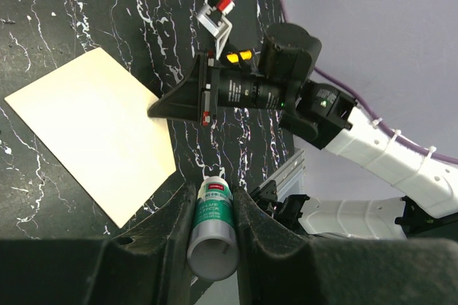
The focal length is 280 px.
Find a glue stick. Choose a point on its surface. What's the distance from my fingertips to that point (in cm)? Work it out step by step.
Where the fingertips would meet: at (213, 187), depth ≈ 14.9 cm
Glue stick: at (212, 250), depth ≈ 10.3 cm
Ahead = object depth − fingertip depth = 10.3 − 14.9 = -4.6 cm
Right of the fingertips ≈ 0.0 cm
Down from the fingertips ≈ 1.8 cm
Straight-line distance = √(ahead² + right² + down²) = √((-4.6)² + 0.0² + 1.8²) = 4.9 cm
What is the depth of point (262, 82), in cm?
38.1
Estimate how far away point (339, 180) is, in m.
0.847
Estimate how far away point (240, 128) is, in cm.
61.8
